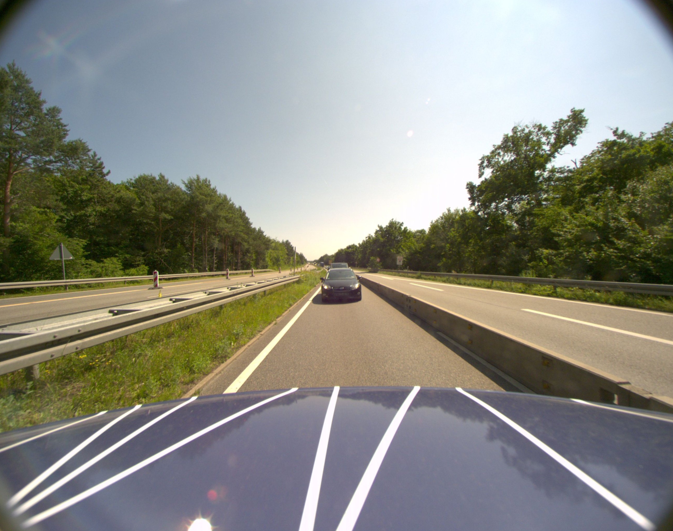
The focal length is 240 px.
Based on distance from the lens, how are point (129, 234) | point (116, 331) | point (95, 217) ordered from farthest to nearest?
point (129, 234) → point (95, 217) → point (116, 331)

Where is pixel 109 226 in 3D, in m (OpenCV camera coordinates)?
(-30.63, -5.27, 32.26)

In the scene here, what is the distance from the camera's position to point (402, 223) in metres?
54.2

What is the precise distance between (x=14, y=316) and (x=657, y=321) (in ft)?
62.7

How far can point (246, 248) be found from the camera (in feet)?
173

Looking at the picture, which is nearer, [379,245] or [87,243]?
[87,243]

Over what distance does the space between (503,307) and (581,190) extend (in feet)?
51.8

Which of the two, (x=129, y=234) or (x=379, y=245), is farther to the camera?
(x=379, y=245)

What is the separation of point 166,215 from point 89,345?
3264 cm

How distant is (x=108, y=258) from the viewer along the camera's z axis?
28.3m

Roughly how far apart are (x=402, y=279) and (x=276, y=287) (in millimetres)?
17428

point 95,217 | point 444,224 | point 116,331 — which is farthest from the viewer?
point 444,224

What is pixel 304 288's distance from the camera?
1534 centimetres

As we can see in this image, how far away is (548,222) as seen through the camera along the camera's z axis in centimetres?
1809

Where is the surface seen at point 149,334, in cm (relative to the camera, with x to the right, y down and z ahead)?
(-284, 106, 361)

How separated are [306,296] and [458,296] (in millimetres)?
7833

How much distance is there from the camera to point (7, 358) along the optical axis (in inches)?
93.0

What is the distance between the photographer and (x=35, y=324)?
637 centimetres

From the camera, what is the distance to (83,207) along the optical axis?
85.1 feet

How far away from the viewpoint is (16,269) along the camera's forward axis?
54.3ft

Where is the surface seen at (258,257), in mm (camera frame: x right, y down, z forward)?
(-21907, -2211, 67585)

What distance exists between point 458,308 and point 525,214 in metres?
29.1

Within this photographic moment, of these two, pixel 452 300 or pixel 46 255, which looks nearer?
pixel 452 300
